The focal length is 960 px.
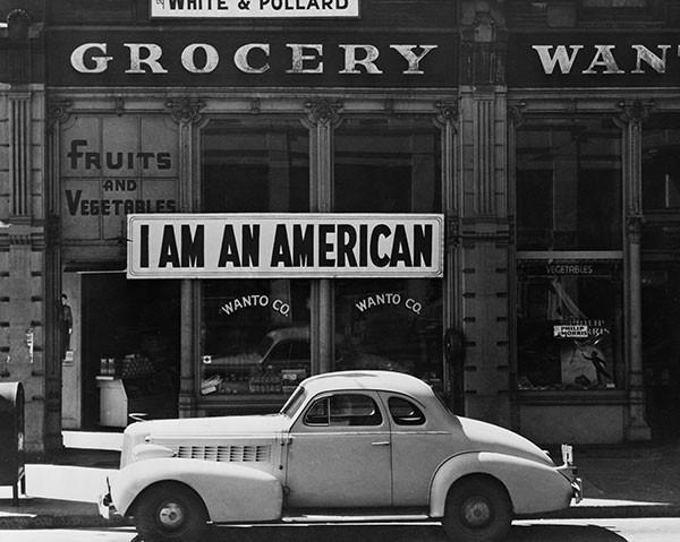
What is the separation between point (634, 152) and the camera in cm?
1412

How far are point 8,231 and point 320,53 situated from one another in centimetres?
510

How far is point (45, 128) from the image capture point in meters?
13.6

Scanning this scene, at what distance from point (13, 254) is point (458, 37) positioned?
23.2 ft

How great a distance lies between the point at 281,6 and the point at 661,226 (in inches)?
258

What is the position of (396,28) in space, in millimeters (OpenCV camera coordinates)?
(813, -3516, 13883)

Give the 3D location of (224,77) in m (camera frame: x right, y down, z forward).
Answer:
(-1.66, -2.80, 13.81)

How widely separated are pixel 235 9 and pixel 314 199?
2.95m

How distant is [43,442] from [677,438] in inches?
364

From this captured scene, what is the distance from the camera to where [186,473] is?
28.5 feet

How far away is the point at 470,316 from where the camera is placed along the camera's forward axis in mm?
13797

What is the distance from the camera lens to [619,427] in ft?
46.0

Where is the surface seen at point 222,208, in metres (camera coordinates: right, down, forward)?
(-1.70, -0.91, 13.91)

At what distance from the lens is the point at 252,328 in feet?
45.4

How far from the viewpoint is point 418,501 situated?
8.98 metres

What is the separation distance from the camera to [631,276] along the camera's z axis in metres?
14.1

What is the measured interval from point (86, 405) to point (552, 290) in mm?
7519

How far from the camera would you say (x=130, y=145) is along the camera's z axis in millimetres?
13867
